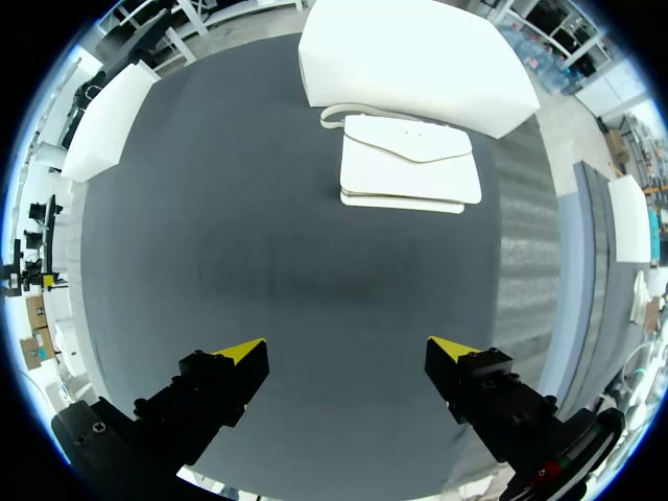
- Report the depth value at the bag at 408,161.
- 26 cm, roughly.
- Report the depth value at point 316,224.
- 32 cm, roughly.
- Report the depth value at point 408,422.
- 32 cm, roughly.
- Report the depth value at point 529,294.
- 32 cm, roughly.
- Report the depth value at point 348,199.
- 32 cm, roughly.
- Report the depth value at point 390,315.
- 32 cm, roughly.
